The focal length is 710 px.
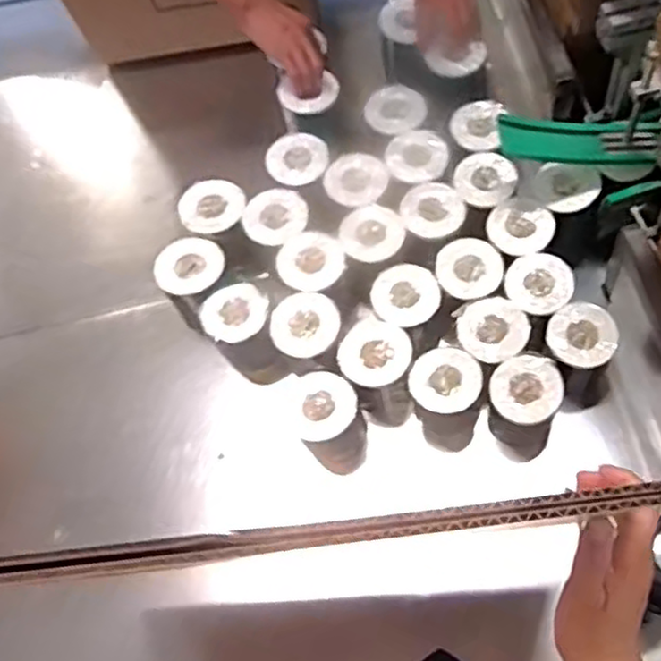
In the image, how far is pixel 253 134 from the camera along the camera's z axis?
1286 mm

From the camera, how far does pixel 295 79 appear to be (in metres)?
1.145

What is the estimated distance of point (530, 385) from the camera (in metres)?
0.883

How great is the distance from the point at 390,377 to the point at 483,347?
5.07 inches

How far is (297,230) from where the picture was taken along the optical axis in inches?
41.37

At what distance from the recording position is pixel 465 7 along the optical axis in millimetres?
1099

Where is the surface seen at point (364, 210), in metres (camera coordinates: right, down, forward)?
(0.054, -0.168, 1.041)

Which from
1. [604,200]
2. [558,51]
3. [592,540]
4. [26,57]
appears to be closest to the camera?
[592,540]

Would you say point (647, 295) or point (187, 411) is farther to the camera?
point (187, 411)

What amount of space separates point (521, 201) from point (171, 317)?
55.3 cm

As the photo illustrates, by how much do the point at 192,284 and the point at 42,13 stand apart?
0.785 m

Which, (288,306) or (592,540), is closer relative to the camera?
(592,540)

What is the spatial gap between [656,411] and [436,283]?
360 mm

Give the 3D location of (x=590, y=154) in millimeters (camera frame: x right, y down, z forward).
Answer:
(357, -240, 949)

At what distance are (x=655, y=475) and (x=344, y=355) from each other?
1.539ft

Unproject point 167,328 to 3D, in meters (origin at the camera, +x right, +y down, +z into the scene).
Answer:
(-0.238, 0.002, 1.135)

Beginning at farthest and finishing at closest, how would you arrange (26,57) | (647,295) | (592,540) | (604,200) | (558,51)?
(26,57)
(558,51)
(604,200)
(647,295)
(592,540)

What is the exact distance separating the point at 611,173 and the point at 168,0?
745mm

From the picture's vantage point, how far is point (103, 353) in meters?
1.150

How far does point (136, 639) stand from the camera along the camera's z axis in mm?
923

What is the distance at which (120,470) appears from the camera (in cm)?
107.9

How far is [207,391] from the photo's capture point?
3.536 ft

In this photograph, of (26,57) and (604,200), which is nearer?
(604,200)
